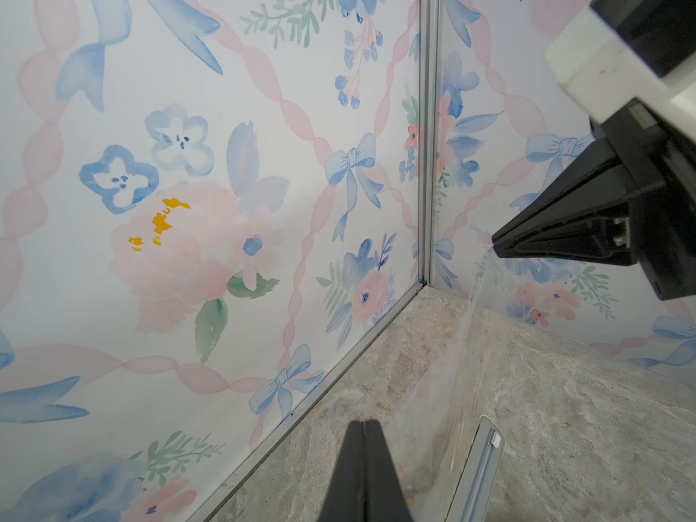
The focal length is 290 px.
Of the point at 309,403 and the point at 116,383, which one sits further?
the point at 309,403

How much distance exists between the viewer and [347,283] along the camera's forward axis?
646mm

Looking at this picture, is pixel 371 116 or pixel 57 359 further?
pixel 371 116

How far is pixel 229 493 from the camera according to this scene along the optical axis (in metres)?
0.48

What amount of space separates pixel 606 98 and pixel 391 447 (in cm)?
51.9

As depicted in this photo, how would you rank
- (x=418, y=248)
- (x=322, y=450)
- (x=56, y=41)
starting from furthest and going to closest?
(x=418, y=248), (x=322, y=450), (x=56, y=41)

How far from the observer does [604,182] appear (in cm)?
15.0

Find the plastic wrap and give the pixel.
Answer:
(473, 307)

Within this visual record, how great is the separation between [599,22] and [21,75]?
393mm

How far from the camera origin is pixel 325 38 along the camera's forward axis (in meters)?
0.45

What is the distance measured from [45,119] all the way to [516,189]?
2.404 feet

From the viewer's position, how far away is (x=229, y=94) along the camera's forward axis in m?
0.38

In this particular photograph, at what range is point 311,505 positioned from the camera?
450mm

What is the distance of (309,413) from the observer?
1.887 feet

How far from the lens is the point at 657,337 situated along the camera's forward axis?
1.850 feet

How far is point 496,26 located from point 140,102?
0.60m

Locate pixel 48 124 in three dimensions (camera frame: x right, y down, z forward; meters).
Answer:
(-0.260, -0.112, 0.273)

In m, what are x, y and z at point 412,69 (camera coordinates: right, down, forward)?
(0.141, -0.387, 0.629)
